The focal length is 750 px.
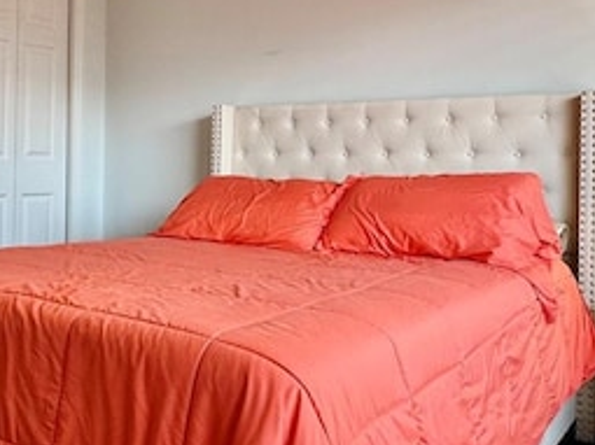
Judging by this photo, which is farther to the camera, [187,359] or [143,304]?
[143,304]

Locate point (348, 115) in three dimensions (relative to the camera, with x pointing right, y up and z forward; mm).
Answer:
(219, 485, 3402)

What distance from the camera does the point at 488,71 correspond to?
3.21m

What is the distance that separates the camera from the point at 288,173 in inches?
141

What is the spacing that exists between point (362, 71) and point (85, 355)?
2.34 m

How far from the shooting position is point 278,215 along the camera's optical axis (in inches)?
117

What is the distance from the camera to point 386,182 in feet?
9.63

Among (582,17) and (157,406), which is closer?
(157,406)

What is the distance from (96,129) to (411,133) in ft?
6.39

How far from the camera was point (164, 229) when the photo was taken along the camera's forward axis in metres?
3.21

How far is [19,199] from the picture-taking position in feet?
12.7

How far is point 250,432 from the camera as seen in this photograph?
1.27 meters

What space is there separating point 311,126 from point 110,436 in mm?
2284

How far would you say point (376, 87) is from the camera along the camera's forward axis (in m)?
3.45

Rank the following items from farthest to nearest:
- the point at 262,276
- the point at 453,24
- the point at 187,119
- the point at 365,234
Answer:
the point at 187,119
the point at 453,24
the point at 365,234
the point at 262,276

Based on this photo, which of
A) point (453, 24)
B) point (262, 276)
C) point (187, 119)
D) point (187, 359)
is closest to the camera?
point (187, 359)

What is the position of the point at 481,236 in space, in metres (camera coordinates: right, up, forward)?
(0.59, -0.04, 2.58)

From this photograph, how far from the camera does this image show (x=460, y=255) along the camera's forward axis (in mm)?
2582

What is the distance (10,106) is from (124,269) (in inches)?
80.3

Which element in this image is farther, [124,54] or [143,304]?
[124,54]

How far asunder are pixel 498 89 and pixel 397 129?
0.43 meters

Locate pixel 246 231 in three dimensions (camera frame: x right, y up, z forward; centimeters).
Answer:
(-21, -3, 298)

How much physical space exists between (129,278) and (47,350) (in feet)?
1.56
